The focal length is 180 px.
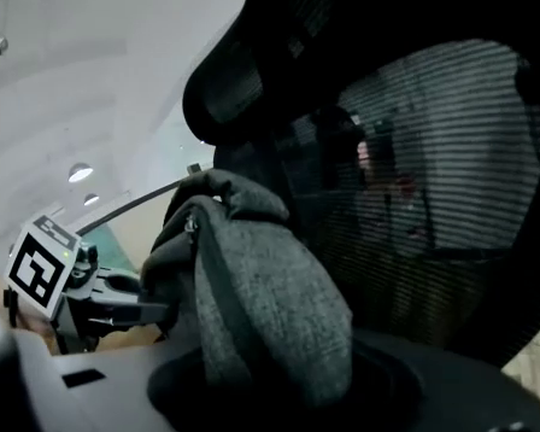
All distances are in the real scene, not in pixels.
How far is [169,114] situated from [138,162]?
6.139 feet

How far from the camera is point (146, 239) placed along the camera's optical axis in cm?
79.1

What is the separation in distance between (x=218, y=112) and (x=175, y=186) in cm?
76.5

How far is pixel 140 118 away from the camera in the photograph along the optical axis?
2635 mm

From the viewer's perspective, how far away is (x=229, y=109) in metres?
0.266

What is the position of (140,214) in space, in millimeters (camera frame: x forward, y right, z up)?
(781, -614, 17)

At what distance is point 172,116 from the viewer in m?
2.964

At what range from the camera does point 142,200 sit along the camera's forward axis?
0.798 meters

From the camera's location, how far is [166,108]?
225.6cm

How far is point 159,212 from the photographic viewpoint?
2.788 feet

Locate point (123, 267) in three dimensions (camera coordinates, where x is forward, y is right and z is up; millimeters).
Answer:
(687, -658, -213)

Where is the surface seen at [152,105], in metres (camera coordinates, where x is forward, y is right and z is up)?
(2.272, -1.737, 1.624)

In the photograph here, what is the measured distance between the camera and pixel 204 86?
0.267m

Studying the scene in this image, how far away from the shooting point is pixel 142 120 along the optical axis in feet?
8.643
